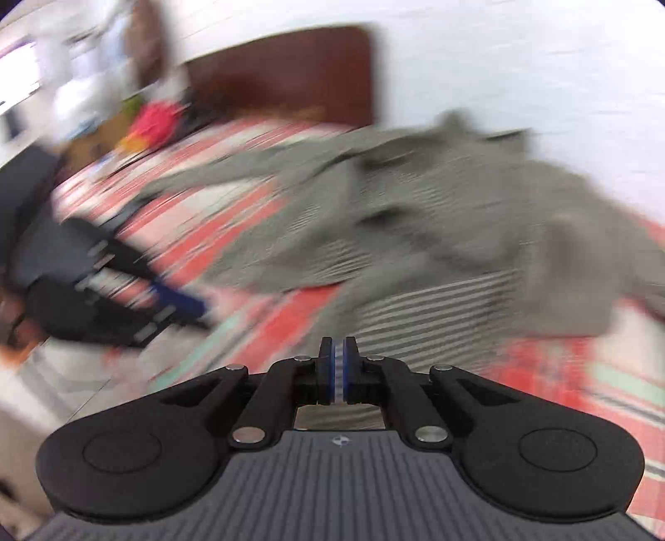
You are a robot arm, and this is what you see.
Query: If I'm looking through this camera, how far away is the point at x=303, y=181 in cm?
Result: about 43.7 cm
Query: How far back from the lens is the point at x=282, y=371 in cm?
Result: about 8.8 cm
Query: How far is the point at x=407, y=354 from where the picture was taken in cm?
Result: about 22.1 cm
